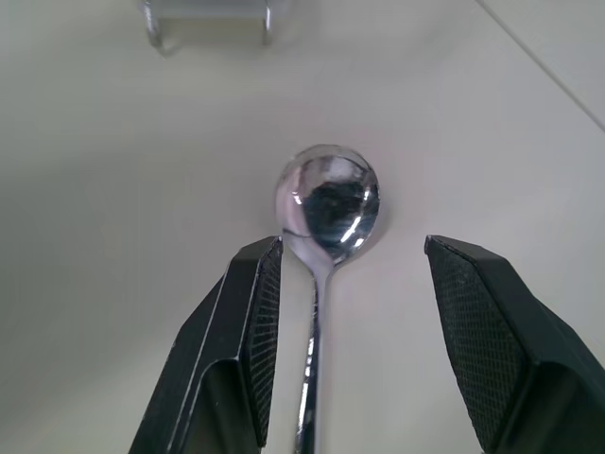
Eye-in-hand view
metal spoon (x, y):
(326, 213)
